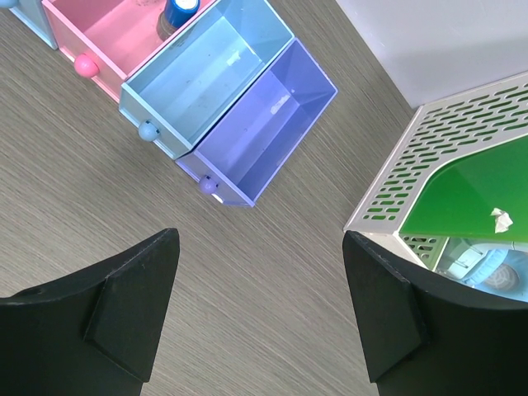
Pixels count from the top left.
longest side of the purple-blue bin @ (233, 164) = 7.1in
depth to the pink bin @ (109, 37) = 12.4in
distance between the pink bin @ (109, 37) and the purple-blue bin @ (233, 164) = 7.0in
